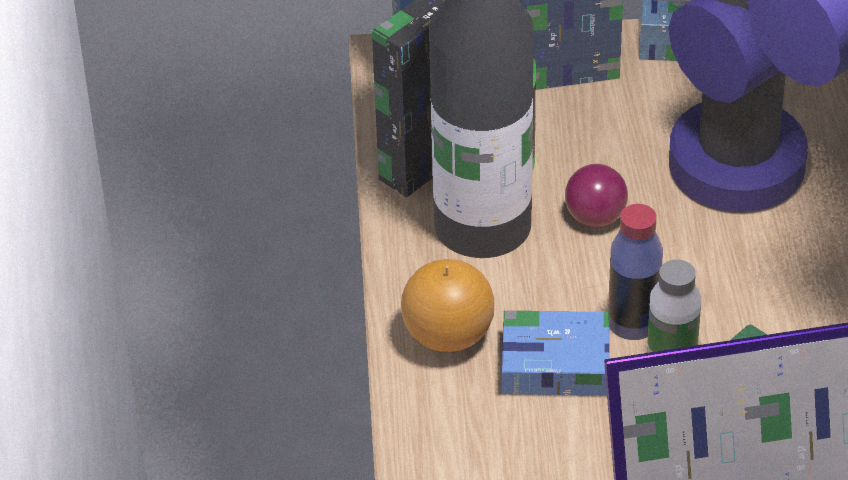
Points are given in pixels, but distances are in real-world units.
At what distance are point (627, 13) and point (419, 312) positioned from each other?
59.38 inches

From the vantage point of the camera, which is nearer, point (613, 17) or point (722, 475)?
point (722, 475)

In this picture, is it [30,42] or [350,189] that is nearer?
[30,42]

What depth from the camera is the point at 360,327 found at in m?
3.239

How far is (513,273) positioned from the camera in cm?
231.9

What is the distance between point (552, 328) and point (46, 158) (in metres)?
0.452

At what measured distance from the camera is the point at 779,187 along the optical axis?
2.352 m

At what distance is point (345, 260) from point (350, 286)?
46mm

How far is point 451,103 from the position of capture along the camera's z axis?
7.255ft

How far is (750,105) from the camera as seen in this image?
2305 mm

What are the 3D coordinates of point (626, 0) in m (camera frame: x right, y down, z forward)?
(0.283, -0.335, 3.663)

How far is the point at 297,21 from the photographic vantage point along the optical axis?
3.647 m

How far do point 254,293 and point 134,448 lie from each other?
1.437 ft

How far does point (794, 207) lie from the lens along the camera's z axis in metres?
2.369

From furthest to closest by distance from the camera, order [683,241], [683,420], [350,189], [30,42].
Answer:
[350,189] > [683,241] > [30,42] > [683,420]

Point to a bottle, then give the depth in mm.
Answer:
(633, 272), 2200 mm

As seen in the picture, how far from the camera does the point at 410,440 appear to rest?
7.173 feet

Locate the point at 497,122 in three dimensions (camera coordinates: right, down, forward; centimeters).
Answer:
(6.2, -9.9, 221.8)
